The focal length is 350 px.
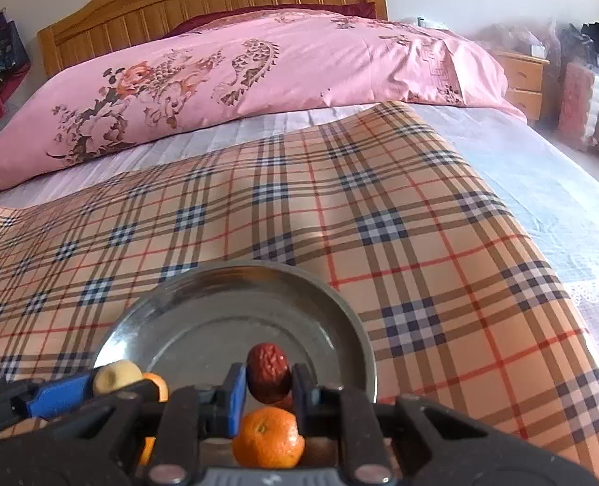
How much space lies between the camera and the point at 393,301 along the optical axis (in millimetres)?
252

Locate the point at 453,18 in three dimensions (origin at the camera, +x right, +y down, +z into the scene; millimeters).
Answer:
(915, -1348, 1599)

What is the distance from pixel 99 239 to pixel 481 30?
2.274 metres

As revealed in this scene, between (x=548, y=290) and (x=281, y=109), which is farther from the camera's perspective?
(x=281, y=109)

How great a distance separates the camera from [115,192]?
1.662 feet

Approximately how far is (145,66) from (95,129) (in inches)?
7.68

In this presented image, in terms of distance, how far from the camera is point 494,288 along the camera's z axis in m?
0.227

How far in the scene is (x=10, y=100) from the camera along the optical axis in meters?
1.629

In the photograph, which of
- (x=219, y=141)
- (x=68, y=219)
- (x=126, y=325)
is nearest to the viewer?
(x=126, y=325)

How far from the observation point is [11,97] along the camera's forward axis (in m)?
1.619

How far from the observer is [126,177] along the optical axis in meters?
0.580

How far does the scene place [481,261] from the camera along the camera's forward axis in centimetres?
24.9

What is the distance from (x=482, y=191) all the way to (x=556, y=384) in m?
0.201

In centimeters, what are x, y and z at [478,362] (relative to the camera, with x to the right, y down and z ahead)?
(11.7, 7.3, 19.6)

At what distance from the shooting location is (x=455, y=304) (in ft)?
0.767

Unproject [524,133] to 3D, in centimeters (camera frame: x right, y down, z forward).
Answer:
(49.3, -25.7, 62.5)

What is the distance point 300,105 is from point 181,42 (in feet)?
1.327

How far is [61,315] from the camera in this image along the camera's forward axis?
306mm

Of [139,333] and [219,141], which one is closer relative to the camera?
[139,333]

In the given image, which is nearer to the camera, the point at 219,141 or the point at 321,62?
the point at 219,141

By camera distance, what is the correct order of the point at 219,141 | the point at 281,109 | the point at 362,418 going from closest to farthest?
the point at 362,418, the point at 219,141, the point at 281,109

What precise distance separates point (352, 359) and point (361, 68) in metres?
0.733

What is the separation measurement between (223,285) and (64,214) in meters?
0.412
